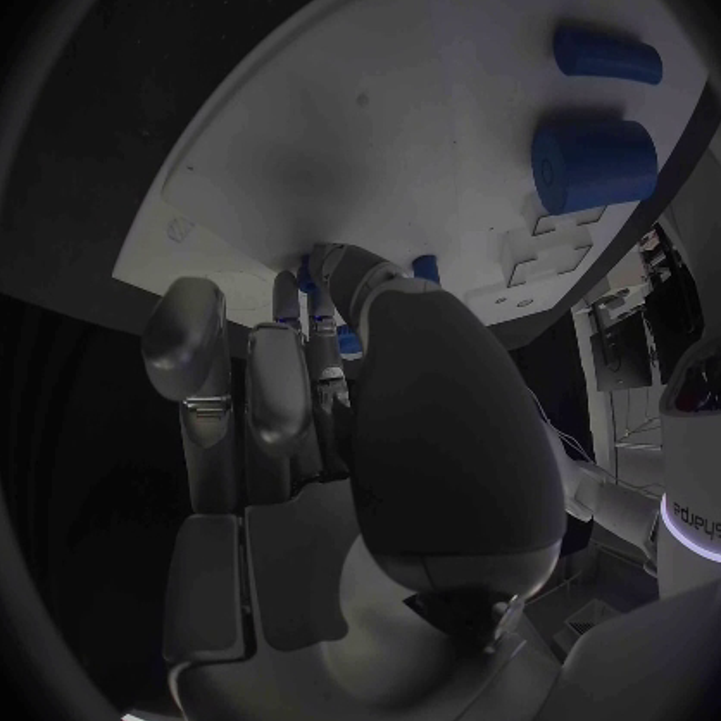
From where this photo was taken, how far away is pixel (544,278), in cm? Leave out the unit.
19.4
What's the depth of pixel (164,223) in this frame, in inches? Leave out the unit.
3.6
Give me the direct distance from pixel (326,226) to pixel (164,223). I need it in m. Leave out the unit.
0.093
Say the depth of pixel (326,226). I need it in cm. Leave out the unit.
10.4
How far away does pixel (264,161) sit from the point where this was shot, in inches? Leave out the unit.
2.6
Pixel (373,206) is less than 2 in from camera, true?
Nope.
